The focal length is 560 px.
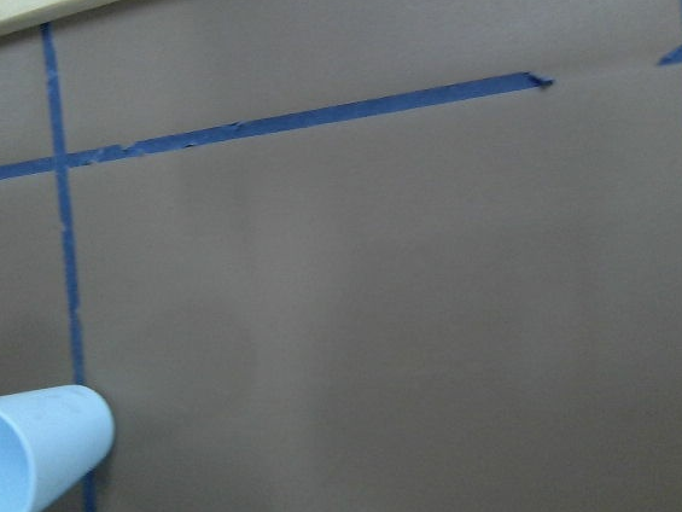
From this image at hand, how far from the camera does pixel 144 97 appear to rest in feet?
1.21

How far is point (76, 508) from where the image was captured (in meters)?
0.39

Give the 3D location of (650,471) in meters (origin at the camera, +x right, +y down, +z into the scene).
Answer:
(0.167, 0.117, 0.302)

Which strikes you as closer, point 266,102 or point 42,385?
point 266,102

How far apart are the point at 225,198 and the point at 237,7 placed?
0.12 meters

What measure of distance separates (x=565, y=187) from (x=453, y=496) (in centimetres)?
18.9

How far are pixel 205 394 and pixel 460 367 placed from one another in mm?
163

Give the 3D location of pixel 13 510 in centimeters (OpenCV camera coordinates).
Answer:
(-19.3, 15.0, 33.4)

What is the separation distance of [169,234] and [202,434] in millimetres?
131

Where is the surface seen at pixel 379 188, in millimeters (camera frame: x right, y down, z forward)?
(23, -40, 332)

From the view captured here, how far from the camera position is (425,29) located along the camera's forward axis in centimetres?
32.2

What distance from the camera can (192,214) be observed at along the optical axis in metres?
0.36

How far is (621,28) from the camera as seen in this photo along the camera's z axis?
0.975ft

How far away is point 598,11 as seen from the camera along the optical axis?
0.30 metres

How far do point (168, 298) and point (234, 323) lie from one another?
0.05 metres

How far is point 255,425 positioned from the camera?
356 millimetres

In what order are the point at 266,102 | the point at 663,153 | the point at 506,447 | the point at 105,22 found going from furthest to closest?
the point at 105,22 > the point at 266,102 > the point at 506,447 > the point at 663,153

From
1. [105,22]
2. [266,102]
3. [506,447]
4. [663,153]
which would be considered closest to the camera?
[663,153]

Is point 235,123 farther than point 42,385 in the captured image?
No

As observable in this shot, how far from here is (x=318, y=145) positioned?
340 mm

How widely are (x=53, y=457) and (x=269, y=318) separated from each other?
14.1 cm

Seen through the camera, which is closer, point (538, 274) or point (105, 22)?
point (538, 274)

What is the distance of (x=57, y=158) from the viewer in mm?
385
